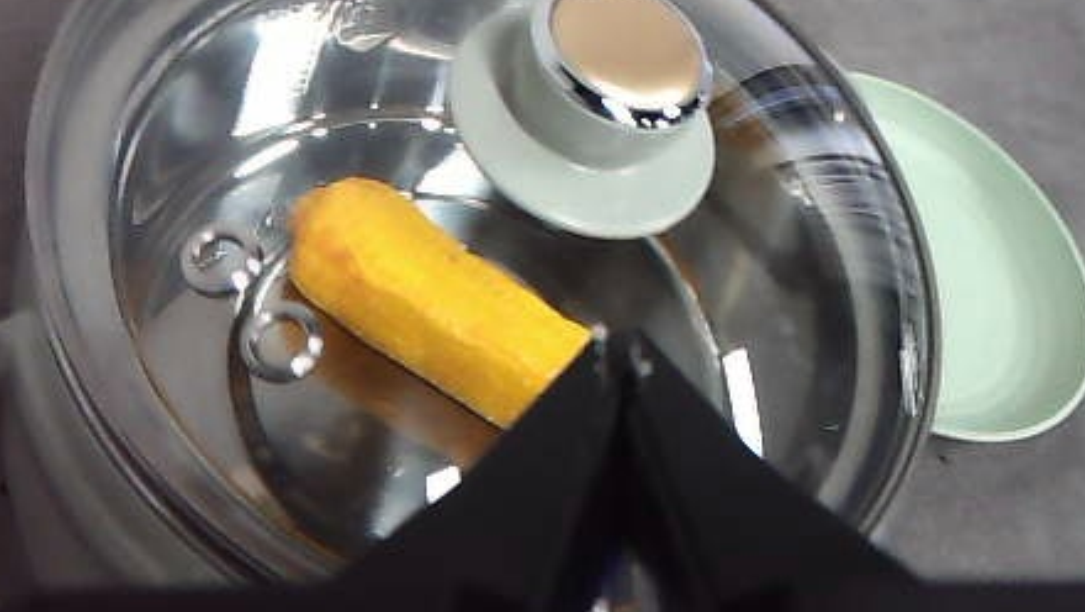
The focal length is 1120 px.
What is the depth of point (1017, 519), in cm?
47.5
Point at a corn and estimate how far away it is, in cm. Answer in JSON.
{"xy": [432, 297], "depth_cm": 32.9}
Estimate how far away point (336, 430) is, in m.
0.346
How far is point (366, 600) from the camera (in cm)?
5.7
